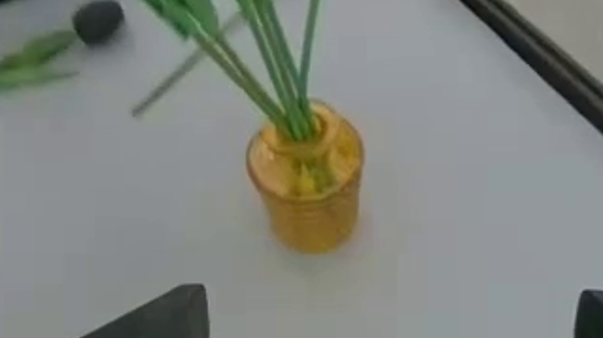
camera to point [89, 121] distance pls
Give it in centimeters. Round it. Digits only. 52
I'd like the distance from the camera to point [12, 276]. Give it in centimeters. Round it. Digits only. 44
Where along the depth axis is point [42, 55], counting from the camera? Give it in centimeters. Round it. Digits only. 56
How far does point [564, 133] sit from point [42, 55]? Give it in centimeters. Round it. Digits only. 45
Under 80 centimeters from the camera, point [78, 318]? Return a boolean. True
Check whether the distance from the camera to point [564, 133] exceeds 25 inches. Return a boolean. False
